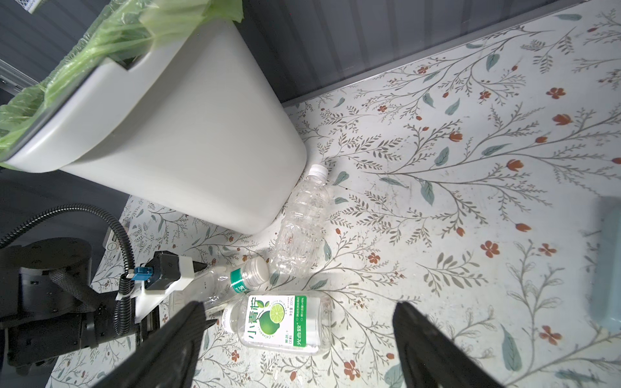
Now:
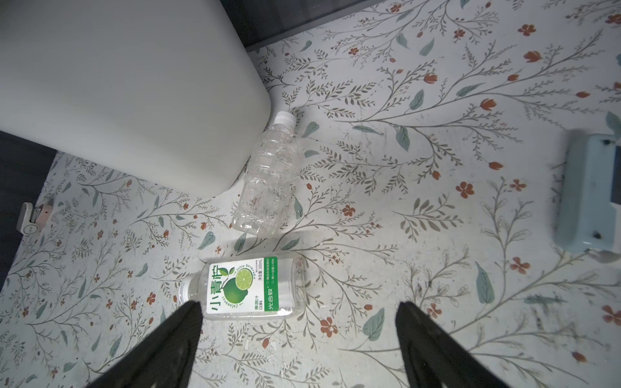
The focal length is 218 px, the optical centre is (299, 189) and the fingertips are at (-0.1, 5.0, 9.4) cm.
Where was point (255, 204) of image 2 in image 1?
[289, 243]
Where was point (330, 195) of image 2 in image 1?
[356, 241]
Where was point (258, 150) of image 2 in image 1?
[294, 199]
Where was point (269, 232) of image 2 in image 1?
[301, 270]
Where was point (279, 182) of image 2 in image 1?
[311, 227]
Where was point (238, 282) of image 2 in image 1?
[271, 315]
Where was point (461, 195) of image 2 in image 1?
[485, 254]
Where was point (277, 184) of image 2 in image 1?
[309, 229]
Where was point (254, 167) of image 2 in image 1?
[289, 213]
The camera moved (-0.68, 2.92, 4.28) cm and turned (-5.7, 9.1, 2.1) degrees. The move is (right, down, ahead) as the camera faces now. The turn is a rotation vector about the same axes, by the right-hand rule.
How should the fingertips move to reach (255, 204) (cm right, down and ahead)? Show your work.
Match in image 1: (289, 243)
Lens distortion: small, but non-square pixels can throw off triangulation
Depth by eye ≈ 25.5 cm
Right of the camera ≈ -5.2 cm
Down from the camera ≈ 1.6 cm
Offset = (right, down, depth) - fingertips = (-5.2, 1.6, 25.5) - (-0.1, 5.0, 9.4) = (-5.1, -3.4, 16.1) cm
Between the fingers? no
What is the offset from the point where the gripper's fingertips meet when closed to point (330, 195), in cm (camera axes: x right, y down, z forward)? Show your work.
Match in image 1: (356, 241)
Lens distortion: small, but non-square pixels can throw off triangulation
Depth by eye ≈ 29.1 cm
Right of the camera = (x - centre x) * depth / focal length = (330 - 299) * 29.1 / 218 = 4.1 cm
Down from the camera = (y - centre y) * depth / focal length = (195 - 189) * 29.1 / 218 = 0.8 cm
Offset = (right, down, depth) - fingertips = (4.1, 0.8, 29.1) - (-0.1, 5.0, 9.4) = (4.2, -4.2, 19.7) cm
Between the fingers? no
